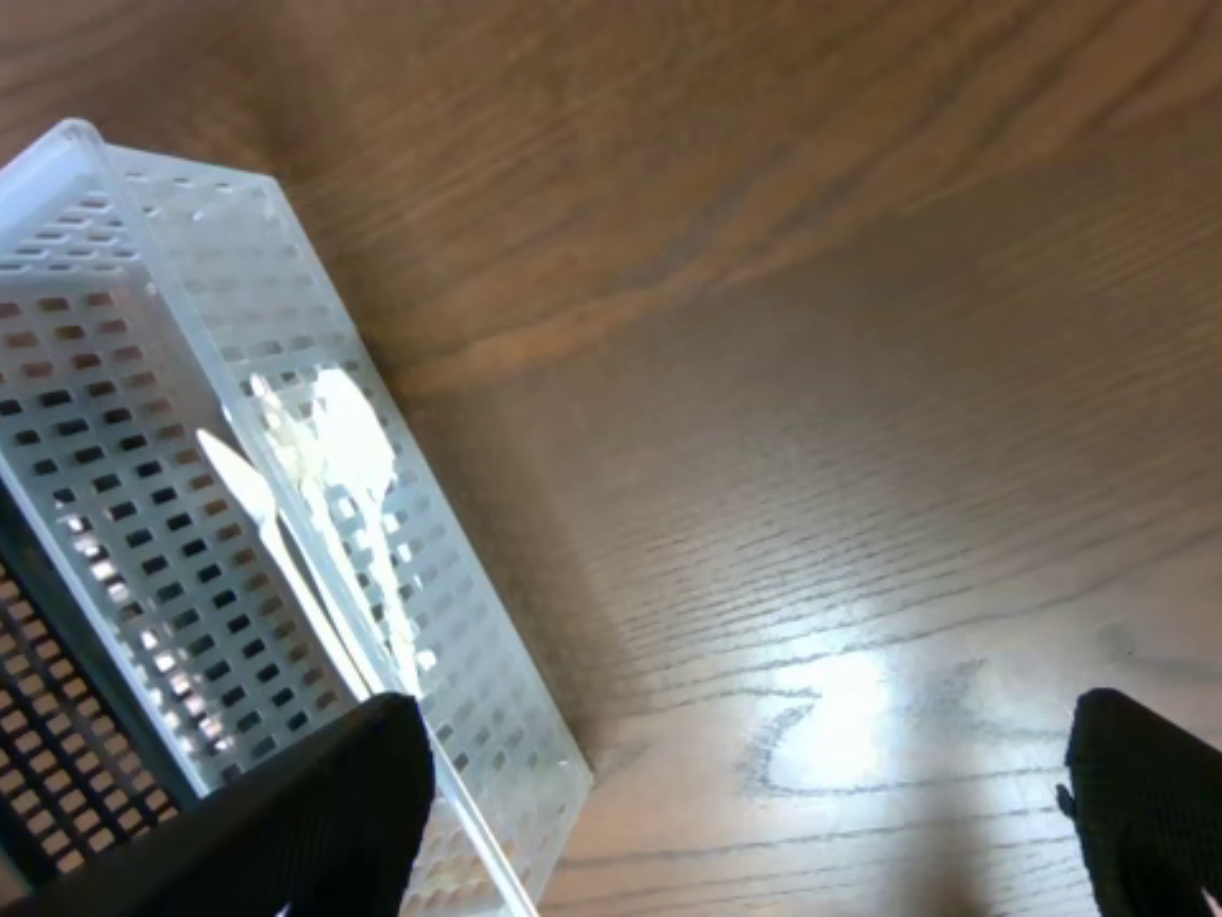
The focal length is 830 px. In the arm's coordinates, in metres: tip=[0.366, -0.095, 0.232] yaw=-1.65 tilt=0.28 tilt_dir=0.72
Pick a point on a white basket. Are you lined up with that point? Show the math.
White basket: pixel (138, 322)
Where the gripper would land: (864, 404)
Error right in the image ≈ -0.339 m
Error up in the image ≈ 0.027 m
Image right, in the arm's axes = (cos(yaw), sin(yaw)) = (cos(-1.65), sin(-1.65)) = (-0.079, -0.997)
Image up, in the arm's axes = (-sin(yaw), cos(yaw)) = (0.997, -0.079)
Move = error right * image right + error up * image up = -0.339 * (-0.079, -0.997) + 0.027 * (0.997, -0.079) = (0.054, 0.336) m
New position = tip + move = (0.366, -0.095) + (0.054, 0.336) = (0.420, 0.241) m
Distance to move = sqrt(0.054^2 + 0.336^2) = 0.340 m
Lined up (within 0.02 m)? 0.340 >= 0.02, so no
